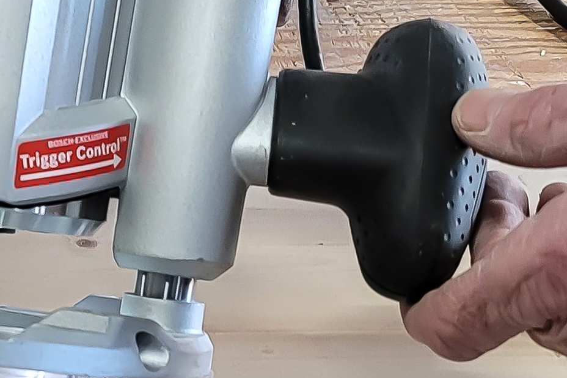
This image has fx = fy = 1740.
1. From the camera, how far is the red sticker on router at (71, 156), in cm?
About 53.1 cm from the camera.
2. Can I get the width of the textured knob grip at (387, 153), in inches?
About 2.6 in across.
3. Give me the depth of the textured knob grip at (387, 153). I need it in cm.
Estimated at 54.4 cm.
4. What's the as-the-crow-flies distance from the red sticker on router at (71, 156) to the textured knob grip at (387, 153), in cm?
My estimate is 10.0 cm.
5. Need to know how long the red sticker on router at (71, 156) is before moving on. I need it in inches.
Best guess, 1.4 in.
